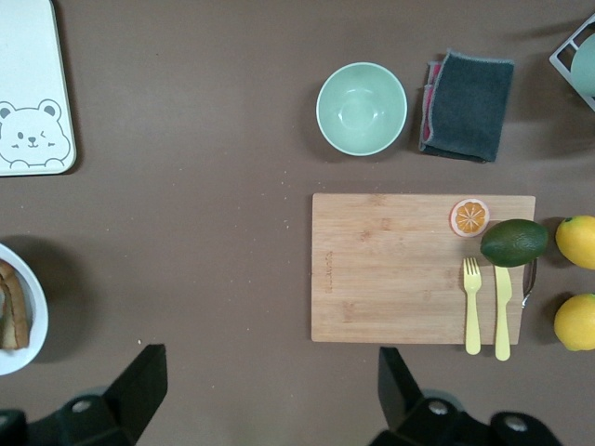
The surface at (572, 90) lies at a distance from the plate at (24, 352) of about 35.6 inches.
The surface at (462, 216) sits 20.8 inches from the camera.
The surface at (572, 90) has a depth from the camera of 20.0 inches.
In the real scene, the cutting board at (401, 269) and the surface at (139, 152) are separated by 17.3 inches, point to point.
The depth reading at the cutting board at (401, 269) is 21.7 inches.
